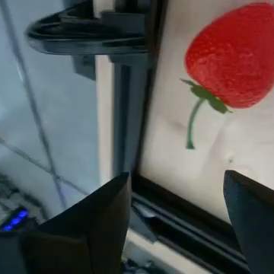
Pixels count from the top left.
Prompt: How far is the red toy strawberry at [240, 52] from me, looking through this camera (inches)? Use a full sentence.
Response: The red toy strawberry at [240, 52] lies at roughly 3.6 inches from the camera.

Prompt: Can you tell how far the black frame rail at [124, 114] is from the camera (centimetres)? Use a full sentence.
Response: The black frame rail at [124, 114] sits 17.3 centimetres from the camera.

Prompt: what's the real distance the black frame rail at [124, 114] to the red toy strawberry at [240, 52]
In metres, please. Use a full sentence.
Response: Going straight from the black frame rail at [124, 114] to the red toy strawberry at [240, 52] covers 0.096 metres.

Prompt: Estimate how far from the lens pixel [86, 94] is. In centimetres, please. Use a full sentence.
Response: Pixel [86, 94] appears at a camera distance of 151.2 centimetres.

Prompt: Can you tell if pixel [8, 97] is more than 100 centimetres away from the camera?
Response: yes

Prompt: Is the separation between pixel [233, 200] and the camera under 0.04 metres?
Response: no

